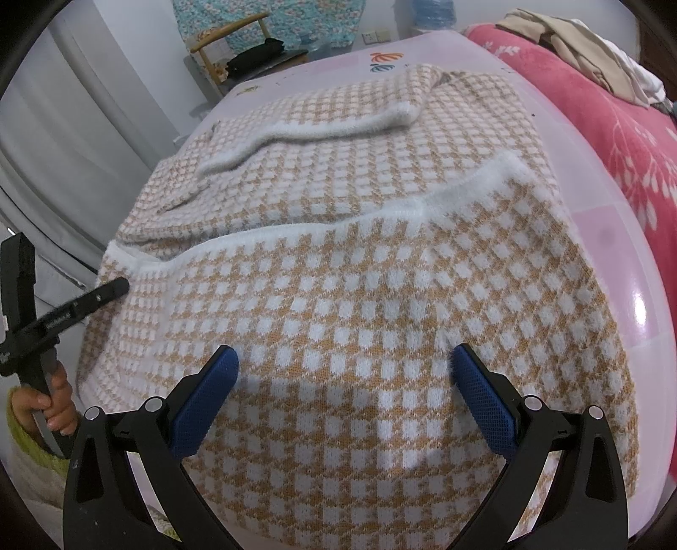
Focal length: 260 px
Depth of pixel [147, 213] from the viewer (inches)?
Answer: 8.2 in
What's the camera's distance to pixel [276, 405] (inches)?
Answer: 3.6 in
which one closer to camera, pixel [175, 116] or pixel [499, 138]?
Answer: pixel [499, 138]
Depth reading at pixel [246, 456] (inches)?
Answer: 3.3 in
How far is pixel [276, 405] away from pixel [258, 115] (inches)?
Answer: 10.1 in
